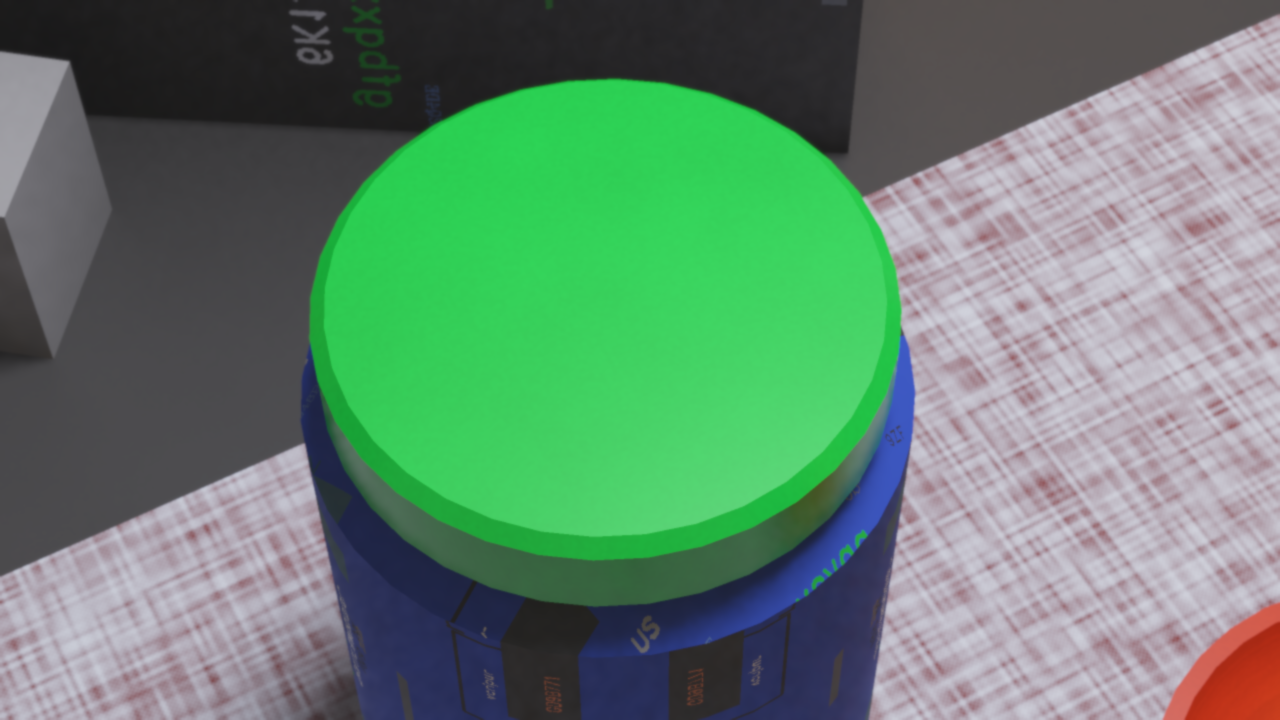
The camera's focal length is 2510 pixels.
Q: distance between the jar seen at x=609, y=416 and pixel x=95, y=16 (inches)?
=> 7.7 inches.
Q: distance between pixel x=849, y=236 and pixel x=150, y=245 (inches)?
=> 7.4 inches.
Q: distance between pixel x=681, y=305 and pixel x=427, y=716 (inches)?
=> 2.7 inches.
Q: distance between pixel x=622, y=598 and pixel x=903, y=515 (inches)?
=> 5.4 inches.
